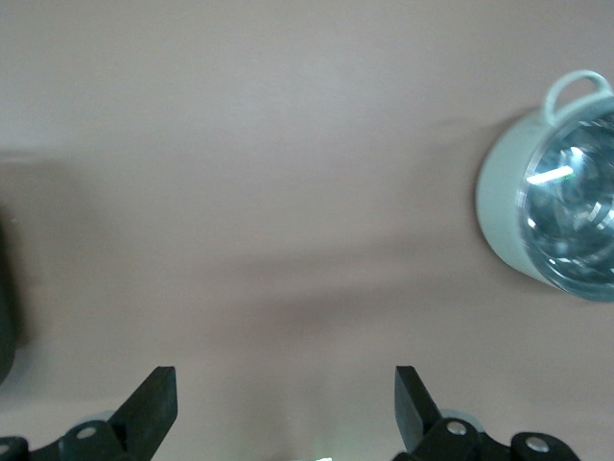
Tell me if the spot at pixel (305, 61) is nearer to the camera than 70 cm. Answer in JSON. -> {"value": true}
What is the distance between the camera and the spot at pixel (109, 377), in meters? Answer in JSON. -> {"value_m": 0.619}
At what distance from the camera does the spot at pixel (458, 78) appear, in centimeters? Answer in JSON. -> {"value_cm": 51.5}
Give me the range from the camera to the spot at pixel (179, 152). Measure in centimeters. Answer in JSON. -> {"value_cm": 54.1}
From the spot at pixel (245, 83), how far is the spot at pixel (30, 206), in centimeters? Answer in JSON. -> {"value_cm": 37.9}
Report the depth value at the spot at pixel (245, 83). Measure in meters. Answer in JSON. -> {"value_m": 0.521}
